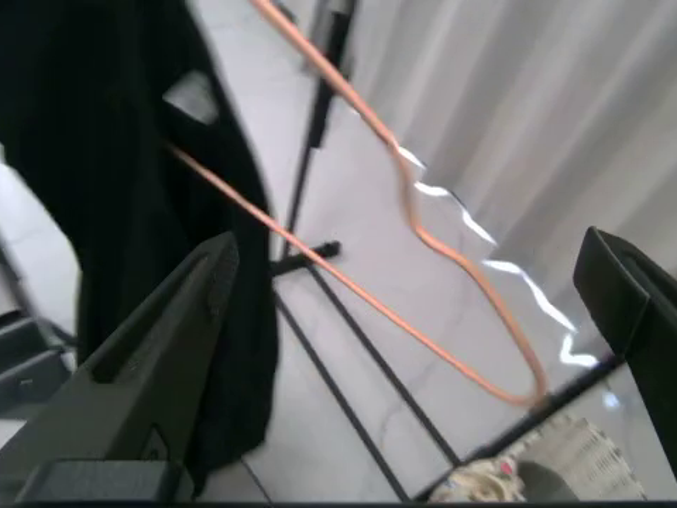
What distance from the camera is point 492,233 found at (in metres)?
1.642

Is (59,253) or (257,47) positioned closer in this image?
(59,253)

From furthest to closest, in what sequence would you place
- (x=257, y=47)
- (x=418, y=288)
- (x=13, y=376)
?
(x=257, y=47) → (x=418, y=288) → (x=13, y=376)

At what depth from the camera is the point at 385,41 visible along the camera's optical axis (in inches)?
68.62

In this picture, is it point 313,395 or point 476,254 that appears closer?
point 313,395

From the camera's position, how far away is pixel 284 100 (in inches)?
75.07

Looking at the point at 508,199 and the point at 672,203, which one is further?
the point at 508,199

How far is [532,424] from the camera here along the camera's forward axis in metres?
0.715

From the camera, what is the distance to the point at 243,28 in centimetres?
219.6

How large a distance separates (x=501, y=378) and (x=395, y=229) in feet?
1.996

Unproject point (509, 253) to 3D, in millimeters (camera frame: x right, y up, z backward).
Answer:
(598, 4, -1554)

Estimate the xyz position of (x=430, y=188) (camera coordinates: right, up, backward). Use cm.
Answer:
(36.3, 26.0, -177.5)

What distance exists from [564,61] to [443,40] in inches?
18.36

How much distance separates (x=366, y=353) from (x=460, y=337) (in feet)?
1.029

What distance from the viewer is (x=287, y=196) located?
1577mm

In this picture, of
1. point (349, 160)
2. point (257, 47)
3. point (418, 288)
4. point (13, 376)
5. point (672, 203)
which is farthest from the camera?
point (257, 47)

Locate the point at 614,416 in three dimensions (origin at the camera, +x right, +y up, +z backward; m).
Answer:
(0.830, -0.491, -1.306)

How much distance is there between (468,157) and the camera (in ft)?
5.423

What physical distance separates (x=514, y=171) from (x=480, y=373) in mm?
673

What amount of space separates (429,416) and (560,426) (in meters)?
0.466

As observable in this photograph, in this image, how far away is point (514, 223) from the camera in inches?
58.82

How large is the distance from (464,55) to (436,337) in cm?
93.8

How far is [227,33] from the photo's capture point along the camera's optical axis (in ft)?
7.012
